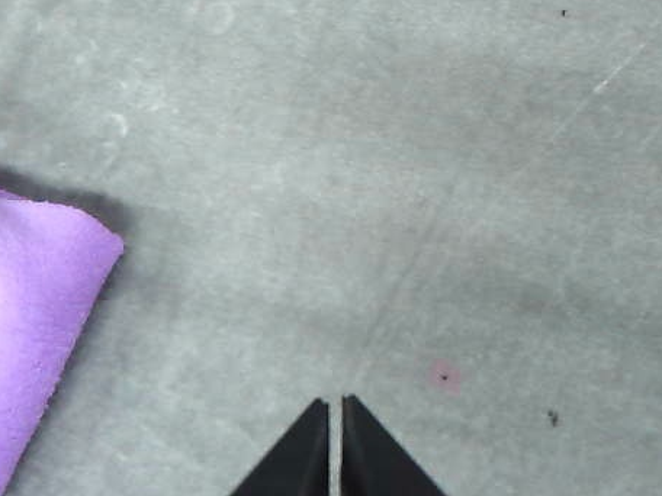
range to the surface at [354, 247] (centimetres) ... 24.2
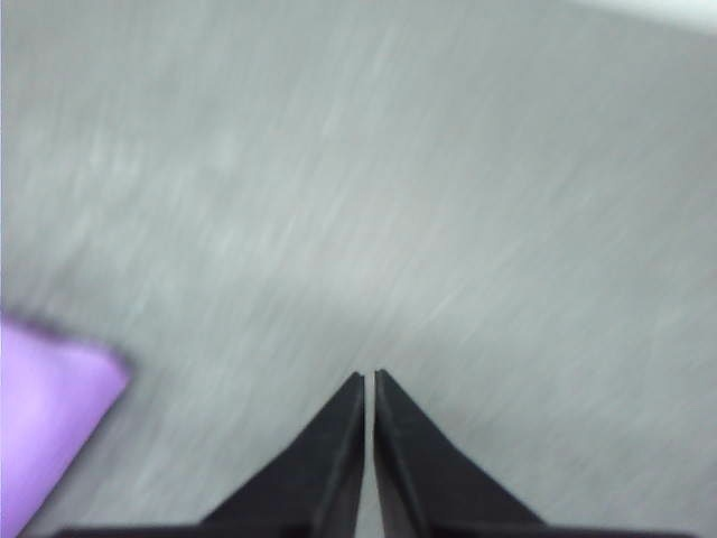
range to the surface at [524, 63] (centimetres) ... 48.4
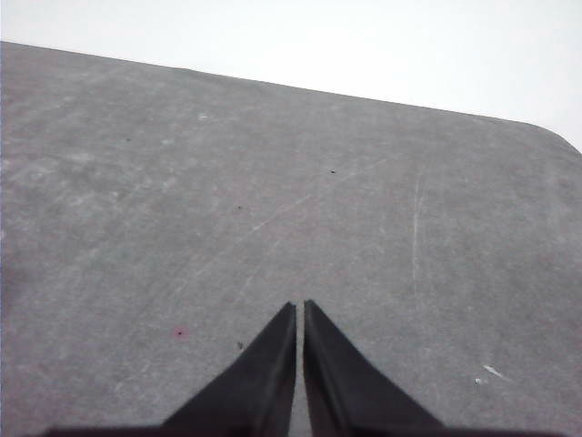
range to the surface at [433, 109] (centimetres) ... 69.1
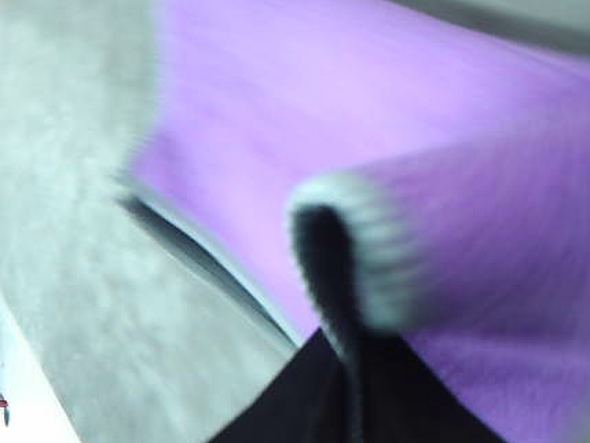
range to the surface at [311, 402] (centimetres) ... 8.9
